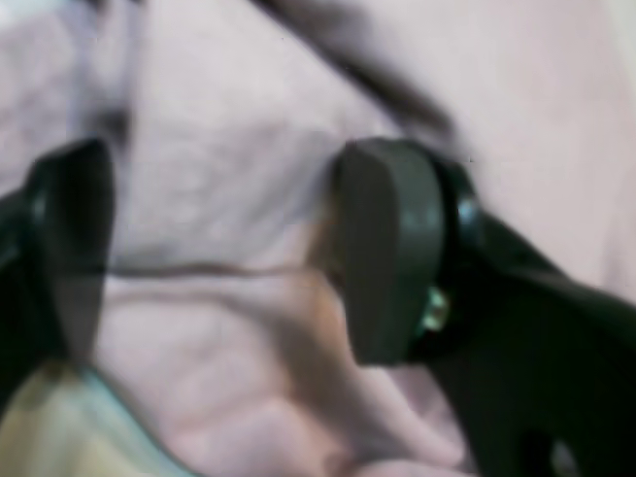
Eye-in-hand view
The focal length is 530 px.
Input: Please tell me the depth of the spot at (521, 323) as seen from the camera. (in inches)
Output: 3.1 inches
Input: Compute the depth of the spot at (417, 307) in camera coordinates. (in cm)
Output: 9.1 centimetres
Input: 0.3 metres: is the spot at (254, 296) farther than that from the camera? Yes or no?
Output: No
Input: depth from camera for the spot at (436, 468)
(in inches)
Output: 6.9 inches
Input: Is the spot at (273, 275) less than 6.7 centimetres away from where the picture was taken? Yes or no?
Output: No
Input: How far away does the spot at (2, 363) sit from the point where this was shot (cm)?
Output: 7.3 centimetres
